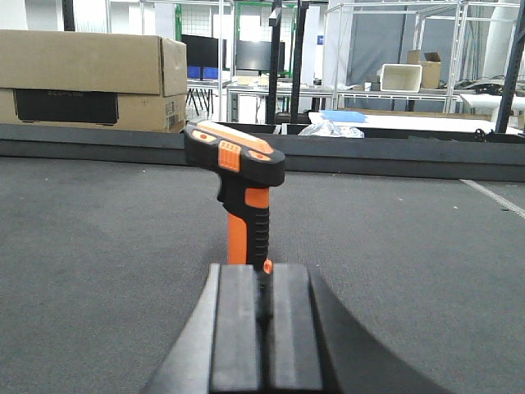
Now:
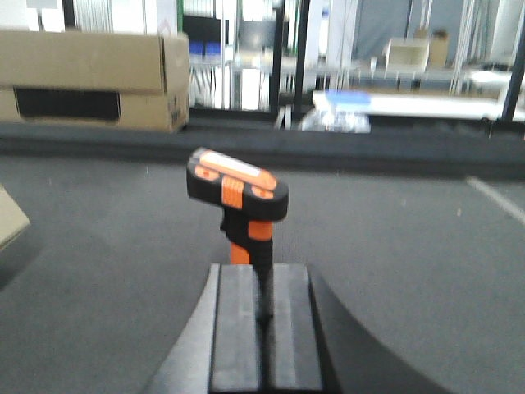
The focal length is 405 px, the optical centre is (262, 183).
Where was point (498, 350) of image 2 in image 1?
[499, 323]
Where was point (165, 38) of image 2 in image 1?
[163, 39]
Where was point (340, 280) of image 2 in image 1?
[337, 262]
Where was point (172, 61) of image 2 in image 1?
[171, 66]
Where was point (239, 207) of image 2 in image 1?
[237, 169]
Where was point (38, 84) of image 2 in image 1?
[38, 86]
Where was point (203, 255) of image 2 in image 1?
[200, 242]
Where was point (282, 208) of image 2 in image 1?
[280, 172]
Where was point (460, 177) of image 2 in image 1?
[456, 179]
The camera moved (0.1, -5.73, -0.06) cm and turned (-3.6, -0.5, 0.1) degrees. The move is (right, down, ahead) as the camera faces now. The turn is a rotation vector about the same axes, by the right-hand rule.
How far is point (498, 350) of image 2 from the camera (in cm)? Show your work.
In image 1: (499, 323)
Lens distortion: small
Corrected for the turn = (499, 323) rotated by (3.6, 0.5, -0.1) degrees = (499, 295)
Parallax in y = 295 - 350 = -55 px
Pixels from centre = 295 - 183 = 112 px
Depth = (focal length · move down - pixels from centre · move ahead) / parallax = (405 · (-5.73) - 112 · (-0.06)) / (-55) = (-2320.65 - (-6.72)) / (-55) = -2313.93 / (-55) = 42.1 cm
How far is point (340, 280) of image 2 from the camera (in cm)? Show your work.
In image 1: (337, 262)
Lens distortion: small
Corrected for the turn = (337, 262) rotated by (3.6, 0.5, -0.1) degrees = (340, 236)
Parallax in y = 236 - 280 = -44 px
Pixels from centre = 236 - 183 = 53 px
Depth = (focal length · move down - pixels from centre · move ahead) / parallax = (405 · (-5.73) - 53 · (-0.06)) / (-44) = (-2320.65 - (-3.18)) / (-44) = -2317.47 / (-44) = 52.7 cm
